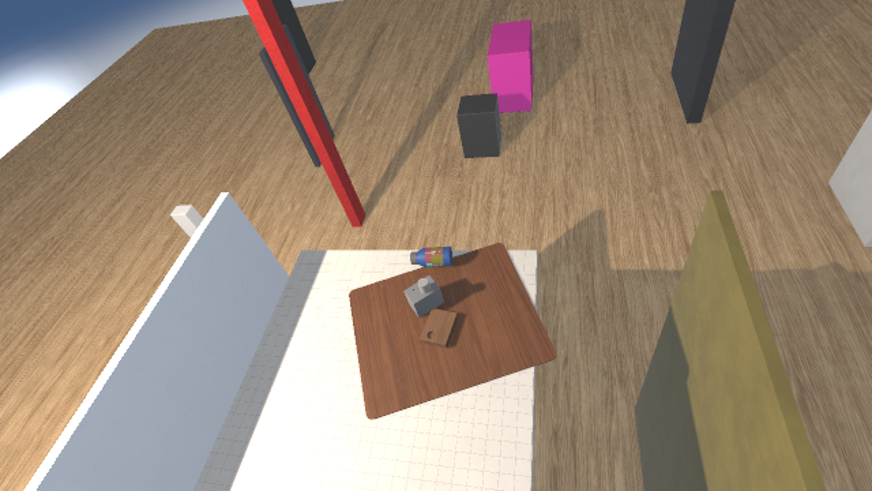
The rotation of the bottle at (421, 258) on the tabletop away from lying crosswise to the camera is 5 deg.
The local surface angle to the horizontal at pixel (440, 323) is 0 deg.
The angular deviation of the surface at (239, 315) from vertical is 0 deg.
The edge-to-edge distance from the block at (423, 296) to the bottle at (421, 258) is 5.2 centimeters.
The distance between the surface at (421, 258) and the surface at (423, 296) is 11.7 centimeters.
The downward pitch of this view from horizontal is 48 deg.
